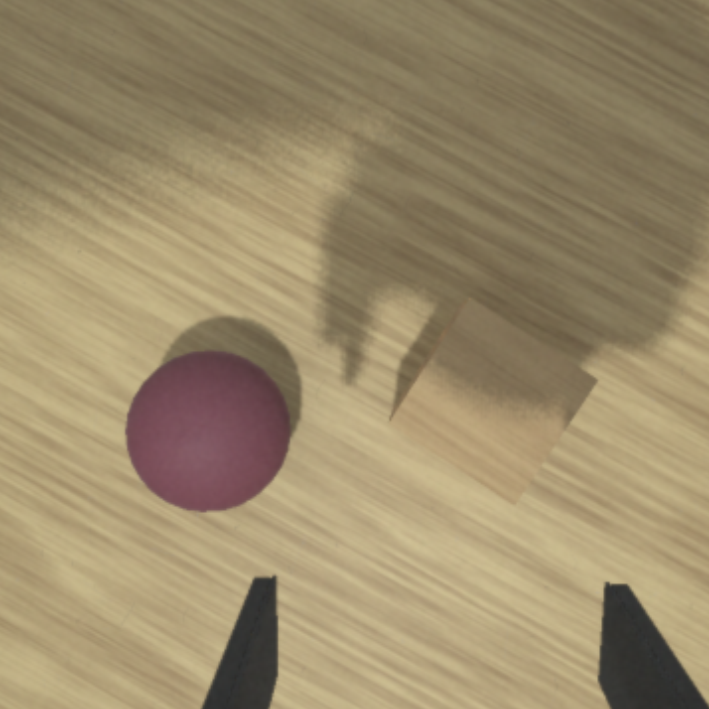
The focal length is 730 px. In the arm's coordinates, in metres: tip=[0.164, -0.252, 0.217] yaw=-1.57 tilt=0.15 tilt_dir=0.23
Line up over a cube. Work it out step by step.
Cube: pixel (491, 400)
Spot straight below the gripper: (427, 484)
Offset right in the picture: about 0.019 m
Offset up in the picture: about 0.038 m
Picture right, in the arm's axes = (cos(yaw), sin(yaw)) = (cos(-1.57), sin(-1.57)) = (0.001, -1.000)
Picture up, in the arm's axes = (-sin(yaw), cos(yaw)) = (1.000, 0.001)
Move = offset right * picture right + offset up * picture up = 0.019 * (0.001, -1.000) + 0.038 * (1.000, 0.001) = (0.038, -0.019) m
Target = tip + move = (0.164, -0.252) + (0.038, -0.019) = (0.202, -0.271) m
Length of the move = sqrt(0.038^2 + (-0.019)^2) = 0.042 m
Lined up already (within 0.02 m)? 0.042 >= 0.02, so no
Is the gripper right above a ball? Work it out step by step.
Ball: pixel (207, 431)
Spot straight below the gripper: (427, 484)
Offset right in the picture: about -0.071 m
Offset up in the picture: about 0.026 m
Picture right, in the arm's axes = (cos(yaw), sin(yaw)) = (cos(-1.57), sin(-1.57)) = (0.001, -1.000)
Picture up, in the arm's axes = (-sin(yaw), cos(yaw)) = (1.000, 0.001)
Move = offset right * picture right + offset up * picture up = -0.071 * (0.001, -1.000) + 0.026 * (1.000, 0.001) = (0.026, 0.071) m
Target = tip + move = (0.164, -0.252) + (0.026, 0.071) = (0.190, -0.181) m
Length of the move = sqrt(0.026^2 + 0.071^2) = 0.076 m
Lined up (within 0.02 m)? 0.076 >= 0.02, so no
